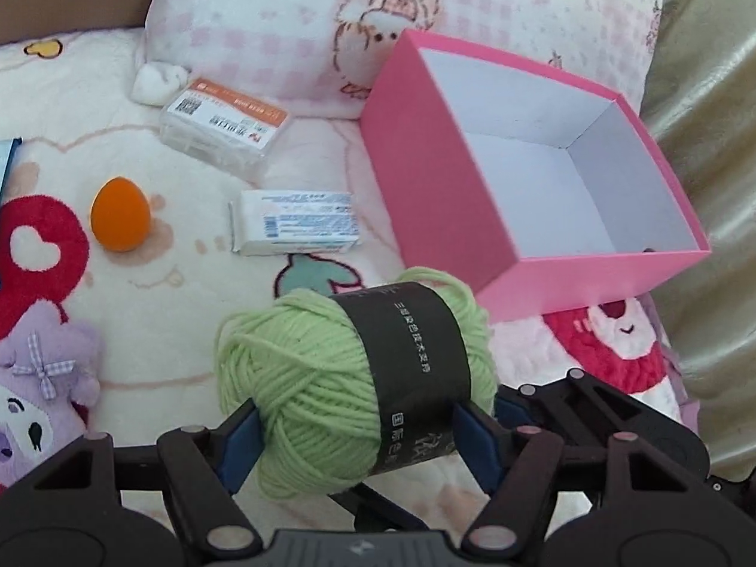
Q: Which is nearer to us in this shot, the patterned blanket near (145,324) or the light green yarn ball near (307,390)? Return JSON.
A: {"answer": "light green yarn ball"}
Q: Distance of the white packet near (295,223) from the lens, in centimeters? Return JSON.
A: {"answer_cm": 28.9}
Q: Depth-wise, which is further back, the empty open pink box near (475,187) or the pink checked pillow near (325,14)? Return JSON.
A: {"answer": "pink checked pillow"}
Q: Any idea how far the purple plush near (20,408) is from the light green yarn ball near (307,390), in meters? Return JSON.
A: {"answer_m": 0.156}
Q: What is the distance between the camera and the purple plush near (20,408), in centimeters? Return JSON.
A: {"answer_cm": 16.7}
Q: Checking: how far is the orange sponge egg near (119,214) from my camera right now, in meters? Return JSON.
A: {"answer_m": 0.234}
